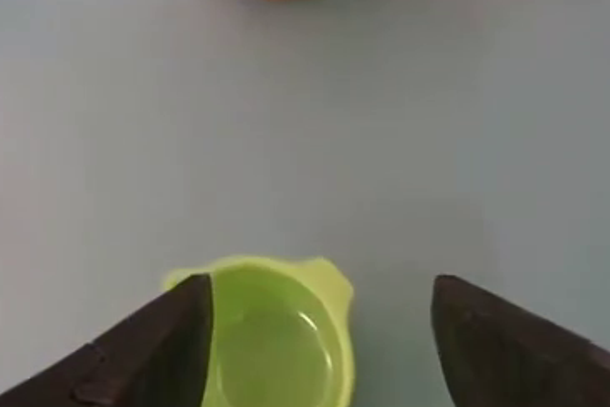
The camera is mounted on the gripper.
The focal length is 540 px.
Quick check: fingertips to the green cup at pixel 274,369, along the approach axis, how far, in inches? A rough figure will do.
2 inches
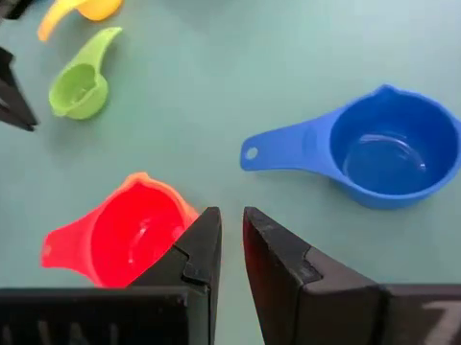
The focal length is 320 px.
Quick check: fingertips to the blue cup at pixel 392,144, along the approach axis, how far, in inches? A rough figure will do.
4 inches
